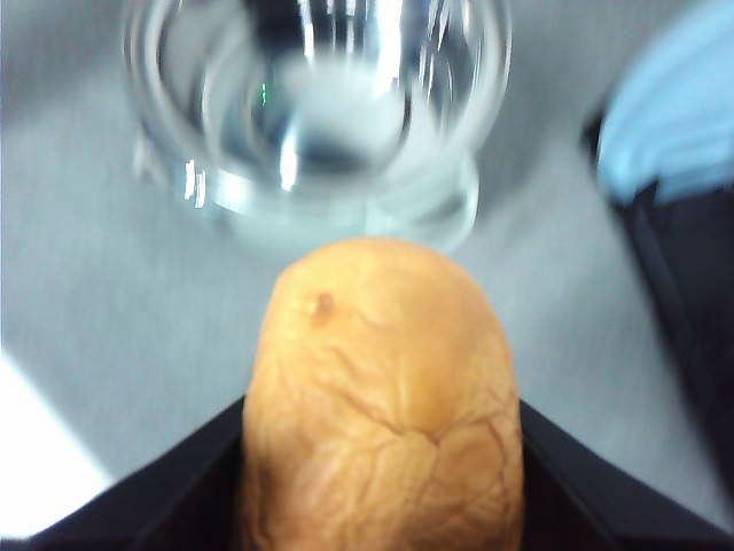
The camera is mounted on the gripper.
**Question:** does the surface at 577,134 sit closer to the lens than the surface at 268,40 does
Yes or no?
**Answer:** No

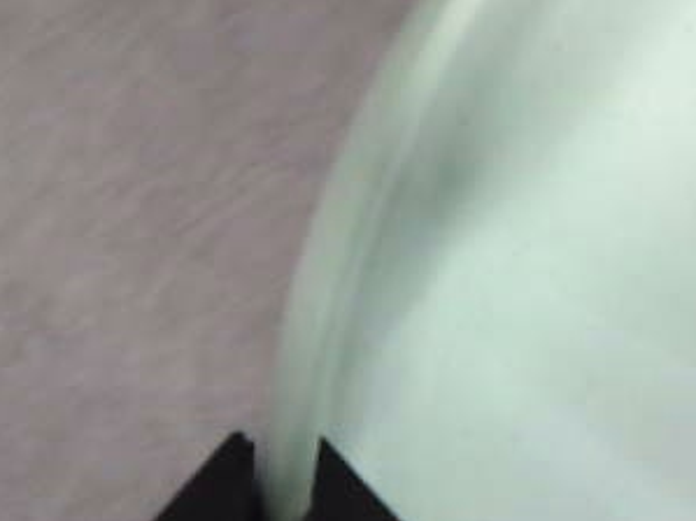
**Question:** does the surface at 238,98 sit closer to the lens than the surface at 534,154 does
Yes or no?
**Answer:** No

